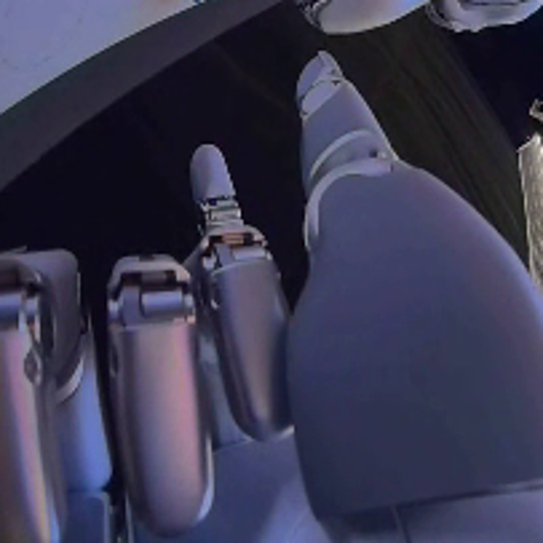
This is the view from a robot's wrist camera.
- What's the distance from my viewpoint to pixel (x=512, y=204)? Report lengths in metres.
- about 2.13m
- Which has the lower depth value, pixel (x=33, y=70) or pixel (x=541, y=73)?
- pixel (x=33, y=70)
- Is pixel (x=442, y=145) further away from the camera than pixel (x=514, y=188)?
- no
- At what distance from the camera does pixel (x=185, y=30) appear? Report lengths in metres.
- about 0.36m
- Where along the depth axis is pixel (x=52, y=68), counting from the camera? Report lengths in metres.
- about 0.21m
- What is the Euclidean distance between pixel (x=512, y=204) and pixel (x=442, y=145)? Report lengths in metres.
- about 0.99m
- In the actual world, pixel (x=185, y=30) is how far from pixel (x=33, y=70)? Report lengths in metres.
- about 0.22m
